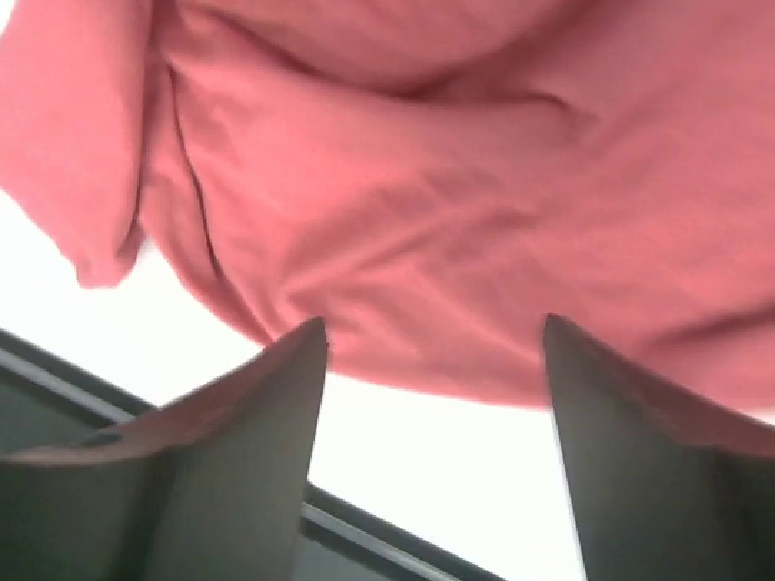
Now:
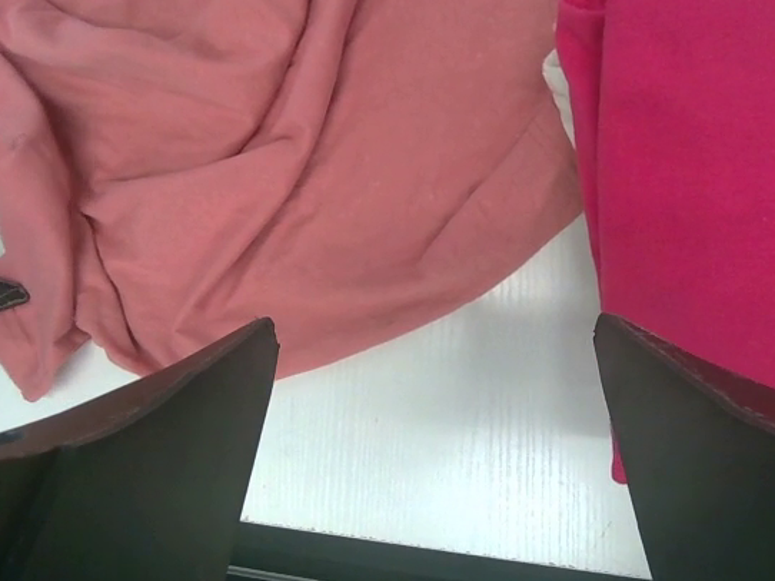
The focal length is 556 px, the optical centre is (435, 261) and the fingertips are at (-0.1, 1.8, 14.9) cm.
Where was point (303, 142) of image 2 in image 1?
[580, 117]
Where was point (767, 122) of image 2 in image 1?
out of view
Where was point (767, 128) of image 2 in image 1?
out of view
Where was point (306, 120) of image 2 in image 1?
[601, 90]
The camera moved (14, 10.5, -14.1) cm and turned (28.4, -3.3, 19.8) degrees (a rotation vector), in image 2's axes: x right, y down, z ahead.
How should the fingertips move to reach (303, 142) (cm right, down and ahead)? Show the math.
Match in image 1: (580, 117)
Lens distortion: small
Corrected for the turn = (580, 117) rotated by (-28.4, 3.3, -19.8) degrees = (601, 346)
Parallax in x = 601 − 303 = 298 px
Pixels from centre = 601 − 435 = 166 px
Depth = (focal length × move right − pixels from centre × move ahead) / parallax = (556 × 14 − 166 × (-14.1)) / 298 = (7784 − (-2340.6)) / 298 = 10124.6 / 298 = 34.0 cm
Right of the camera = (x − centre x) × depth / focal length = (303 − 435) × 34.0 / 556 = -8.1 cm
Down from the camera = (y − centre y) × depth / focal length = (142 − 261) × 34.0 / 556 = -7.3 cm
From the fingertips = (right, down, depth) − fingertips = (-8.1, -7.3, 34.0) − (-0.1, 1.8, 14.9) = (-8.0, -9.1, 19.1) cm
Would the fingertips close on that exact spot? no
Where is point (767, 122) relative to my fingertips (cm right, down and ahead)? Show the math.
Match in image 1: out of view, so can't triangulate
Depth ≈ 20.5 cm
Right of the camera ≈ 12.4 cm
Down from the camera ≈ -5.2 cm
From the fingertips = (right, down, depth) − fingertips = (12.4, -5.2, 20.5) − (-0.1, 1.8, 14.9) = (12.5, -7.0, 5.6) cm
Would the fingertips close on that exact spot? no
